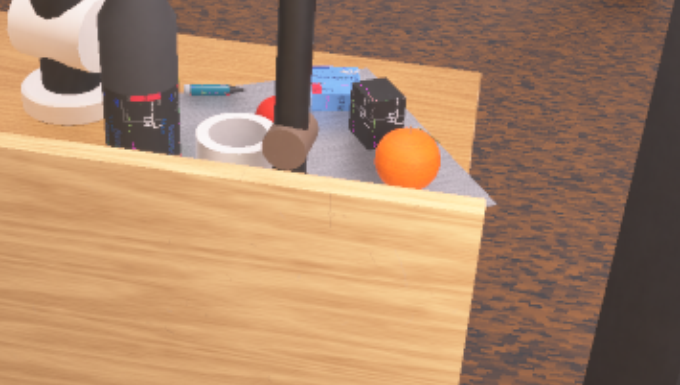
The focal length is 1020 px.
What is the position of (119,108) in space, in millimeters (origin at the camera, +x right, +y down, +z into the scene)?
(-251, -97, 1175)

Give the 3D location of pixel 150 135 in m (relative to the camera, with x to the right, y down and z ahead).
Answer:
(-0.220, -0.067, 1.194)

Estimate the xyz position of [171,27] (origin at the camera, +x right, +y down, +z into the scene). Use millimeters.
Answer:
(-188, -185, 1147)

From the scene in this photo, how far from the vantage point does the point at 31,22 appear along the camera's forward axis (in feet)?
4.434

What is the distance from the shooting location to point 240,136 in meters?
1.367

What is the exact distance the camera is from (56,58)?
1370 mm

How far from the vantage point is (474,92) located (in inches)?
61.33

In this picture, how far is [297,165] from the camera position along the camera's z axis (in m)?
1.199

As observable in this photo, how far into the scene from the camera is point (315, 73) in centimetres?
151.6

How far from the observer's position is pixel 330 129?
1437 millimetres

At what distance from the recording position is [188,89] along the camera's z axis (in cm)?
148.7

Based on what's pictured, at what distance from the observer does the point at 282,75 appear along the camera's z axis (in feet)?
3.783
